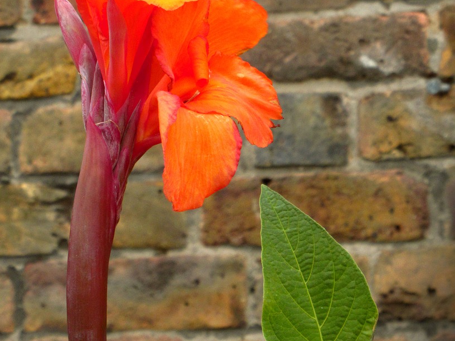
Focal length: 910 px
Please, the length of the weathered brick located at (x=326, y=205) (centimetres)?
23.8
Which of these is closer to the viewer: the weathered brick located at (x=326, y=205) or the orange flower located at (x=164, y=40)?
orange flower
